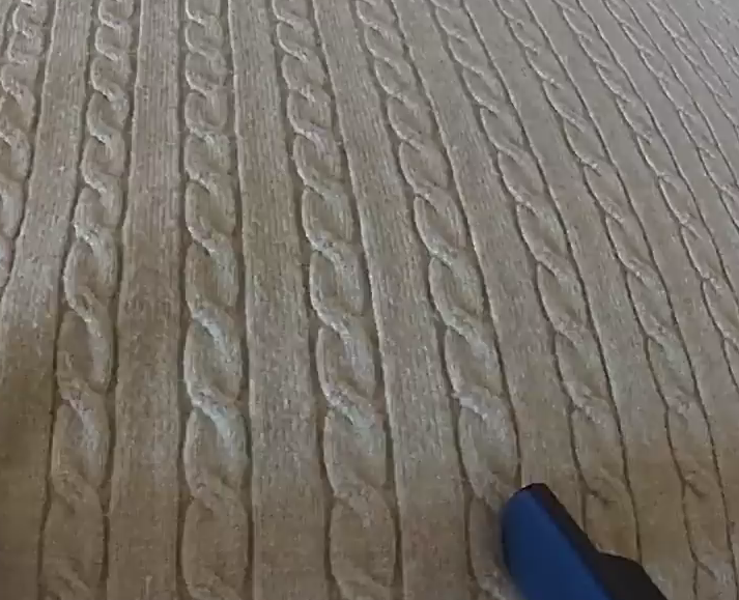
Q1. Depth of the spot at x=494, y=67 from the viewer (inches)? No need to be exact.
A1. Approx. 7 inches.

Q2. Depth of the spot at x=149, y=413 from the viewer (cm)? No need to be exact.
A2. Approx. 11 centimeters.

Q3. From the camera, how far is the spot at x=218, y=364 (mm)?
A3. Approx. 119 millimeters.

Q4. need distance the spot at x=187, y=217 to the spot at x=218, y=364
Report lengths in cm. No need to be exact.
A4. Approx. 4 centimeters.

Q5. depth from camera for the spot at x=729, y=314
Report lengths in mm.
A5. Approx. 152 millimeters.

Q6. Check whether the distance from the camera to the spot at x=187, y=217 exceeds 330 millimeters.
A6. No.

